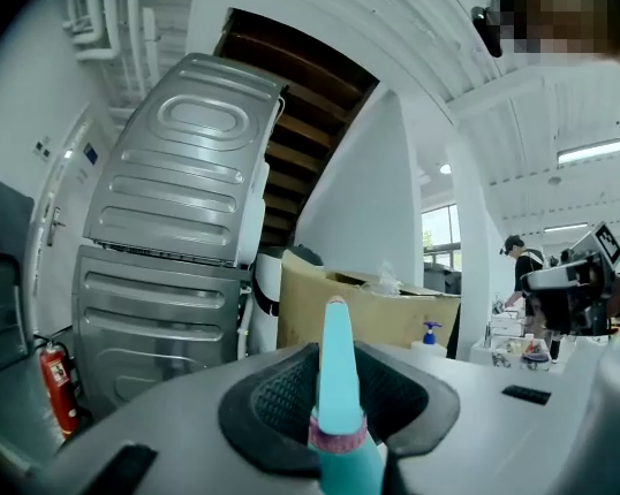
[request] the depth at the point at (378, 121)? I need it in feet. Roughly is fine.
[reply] 4 ft
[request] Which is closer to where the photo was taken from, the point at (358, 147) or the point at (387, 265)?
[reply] the point at (387, 265)
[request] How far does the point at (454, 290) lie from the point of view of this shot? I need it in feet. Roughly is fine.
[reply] 4 ft
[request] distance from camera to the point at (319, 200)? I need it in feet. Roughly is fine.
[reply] 6 ft
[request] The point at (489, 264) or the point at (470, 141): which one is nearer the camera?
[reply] the point at (489, 264)
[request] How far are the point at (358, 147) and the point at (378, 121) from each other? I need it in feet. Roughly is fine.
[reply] 1 ft
